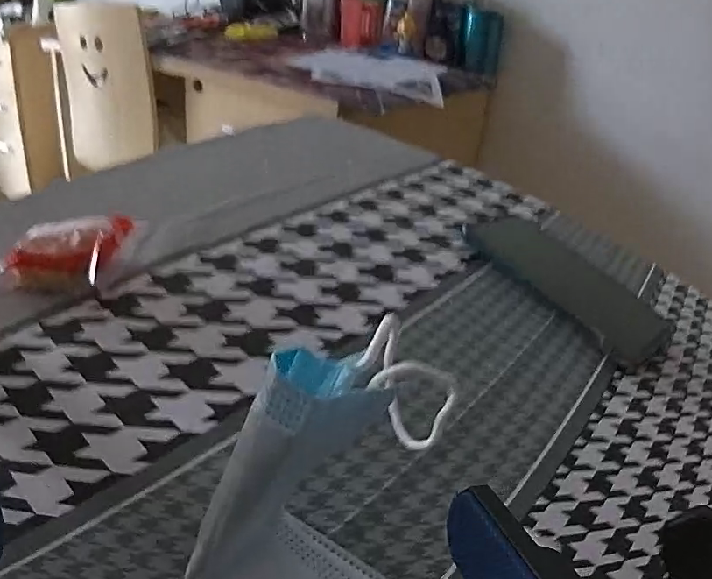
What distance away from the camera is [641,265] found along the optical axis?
436 mm

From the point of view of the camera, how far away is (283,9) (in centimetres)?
118.5

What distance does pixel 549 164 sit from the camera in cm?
111.5

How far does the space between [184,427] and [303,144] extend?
0.37 meters

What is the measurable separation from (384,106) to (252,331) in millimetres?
526

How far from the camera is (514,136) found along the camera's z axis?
1.14 meters

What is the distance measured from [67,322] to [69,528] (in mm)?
127

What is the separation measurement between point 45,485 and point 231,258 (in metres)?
0.19

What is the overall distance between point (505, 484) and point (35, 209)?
361 mm

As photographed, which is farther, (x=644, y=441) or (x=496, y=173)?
(x=496, y=173)

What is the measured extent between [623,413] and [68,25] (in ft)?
3.93

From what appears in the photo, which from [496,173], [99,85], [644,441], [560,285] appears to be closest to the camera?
[644,441]

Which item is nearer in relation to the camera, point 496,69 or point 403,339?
point 403,339

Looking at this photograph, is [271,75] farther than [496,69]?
No

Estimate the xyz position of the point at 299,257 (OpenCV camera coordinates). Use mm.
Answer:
(-35, -20, 342)

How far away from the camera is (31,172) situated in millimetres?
1526

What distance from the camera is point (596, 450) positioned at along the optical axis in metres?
0.25

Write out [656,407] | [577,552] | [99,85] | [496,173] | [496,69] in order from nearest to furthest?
[577,552], [656,407], [99,85], [496,69], [496,173]

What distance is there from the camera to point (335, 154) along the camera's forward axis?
1.669 ft

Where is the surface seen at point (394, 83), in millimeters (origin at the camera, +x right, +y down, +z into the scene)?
(73, -324, 816)

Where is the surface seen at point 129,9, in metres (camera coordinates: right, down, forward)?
(-0.373, -0.516, 0.814)

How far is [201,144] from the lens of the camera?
1.607ft

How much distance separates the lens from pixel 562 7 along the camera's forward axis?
95.4 cm
